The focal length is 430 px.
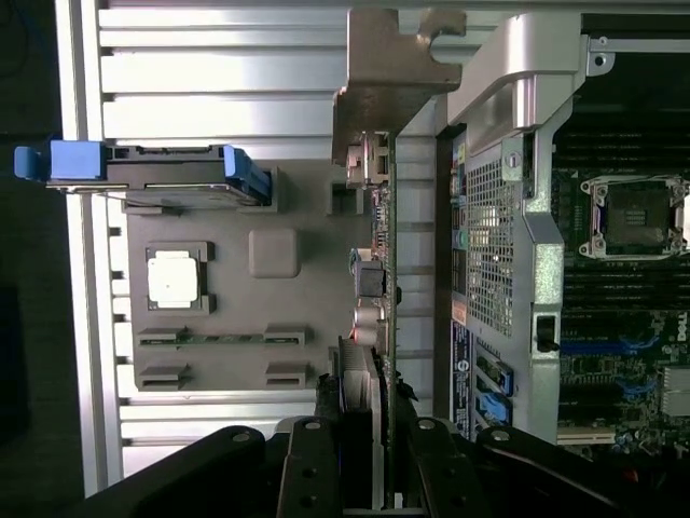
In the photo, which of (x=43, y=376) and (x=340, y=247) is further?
(x=43, y=376)

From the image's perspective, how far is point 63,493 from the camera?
4.245 ft

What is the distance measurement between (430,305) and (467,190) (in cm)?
11.6

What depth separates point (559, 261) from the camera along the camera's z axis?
224mm

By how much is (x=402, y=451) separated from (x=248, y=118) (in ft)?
1.106

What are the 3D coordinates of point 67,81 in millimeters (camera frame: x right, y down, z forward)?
(-247, -163, 374)

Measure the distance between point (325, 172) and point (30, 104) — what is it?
1.291 m

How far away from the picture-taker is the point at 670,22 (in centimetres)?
21.8

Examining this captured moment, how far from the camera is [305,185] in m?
0.380

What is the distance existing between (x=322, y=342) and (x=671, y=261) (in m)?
0.322

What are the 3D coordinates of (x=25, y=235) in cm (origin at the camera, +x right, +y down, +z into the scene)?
(-94.7, -8.3, 124.7)

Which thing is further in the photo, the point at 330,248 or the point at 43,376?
the point at 43,376

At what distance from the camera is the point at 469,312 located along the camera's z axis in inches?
13.01

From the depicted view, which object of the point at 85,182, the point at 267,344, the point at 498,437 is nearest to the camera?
the point at 498,437

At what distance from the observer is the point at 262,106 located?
1.242ft

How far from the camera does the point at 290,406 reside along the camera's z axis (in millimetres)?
397

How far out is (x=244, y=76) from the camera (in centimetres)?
37.6
